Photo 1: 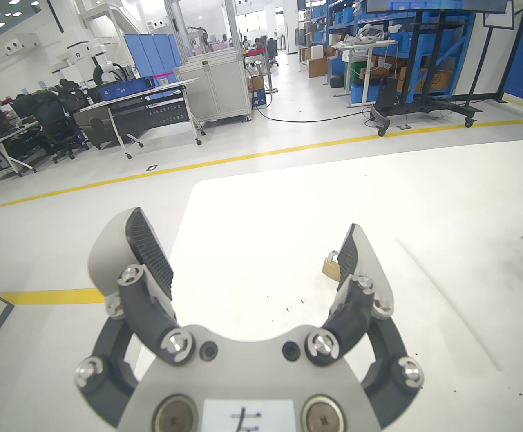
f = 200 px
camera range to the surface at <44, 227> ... 1.9 metres
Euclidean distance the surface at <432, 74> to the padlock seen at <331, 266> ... 2.8 metres
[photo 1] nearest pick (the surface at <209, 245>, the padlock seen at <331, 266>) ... the padlock seen at <331, 266>
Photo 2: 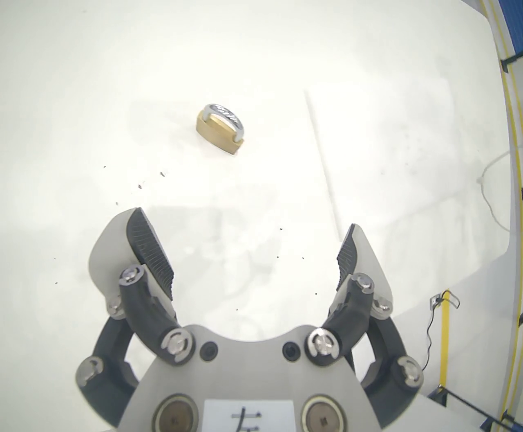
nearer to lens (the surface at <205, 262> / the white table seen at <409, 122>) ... the surface at <205, 262>
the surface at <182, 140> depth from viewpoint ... 0.2 metres
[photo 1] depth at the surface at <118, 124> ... 2.7 metres
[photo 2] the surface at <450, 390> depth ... 1.5 metres
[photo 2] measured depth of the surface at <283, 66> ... 0.2 metres
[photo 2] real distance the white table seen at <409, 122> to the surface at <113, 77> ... 0.4 metres
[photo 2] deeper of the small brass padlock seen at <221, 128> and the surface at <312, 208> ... the surface at <312, 208>
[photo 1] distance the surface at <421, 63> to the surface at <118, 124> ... 4.0 metres
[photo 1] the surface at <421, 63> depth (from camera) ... 2.1 metres
